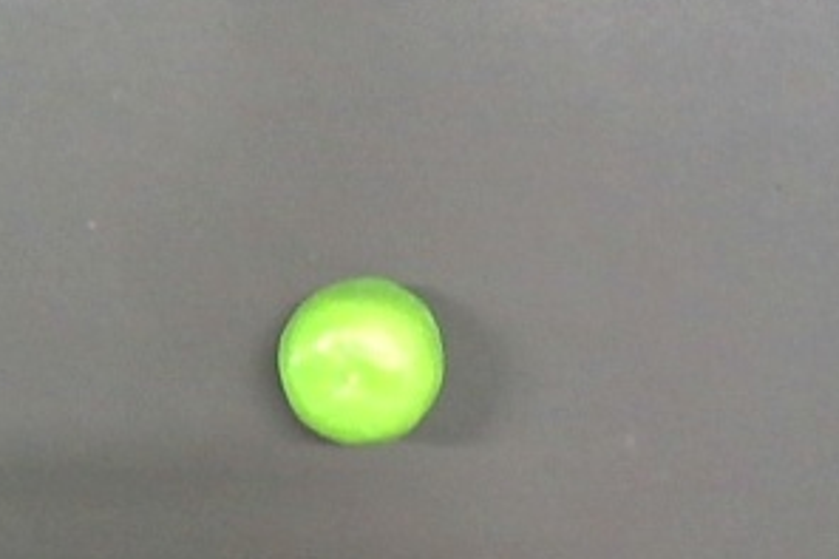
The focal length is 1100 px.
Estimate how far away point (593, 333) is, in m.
0.557
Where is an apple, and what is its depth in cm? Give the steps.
Location: (361, 361)
Endpoints: (278, 379), (442, 346)
Size in pixels = √((442 - 278)² + (379 - 346)²) = 167 px
Real size ≈ 7.7 cm
Distance from the camera = focal length × real size / size in pixels = 1100 × 7.7 / 167 = 50.7 cm
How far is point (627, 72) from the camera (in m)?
0.529
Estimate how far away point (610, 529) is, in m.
0.579
